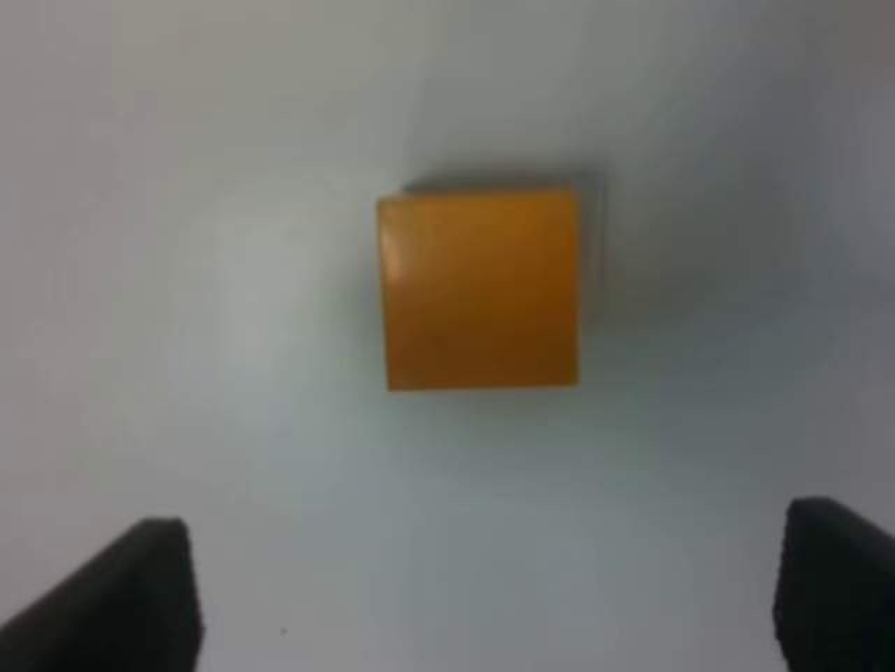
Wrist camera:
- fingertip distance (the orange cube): 0.063 m
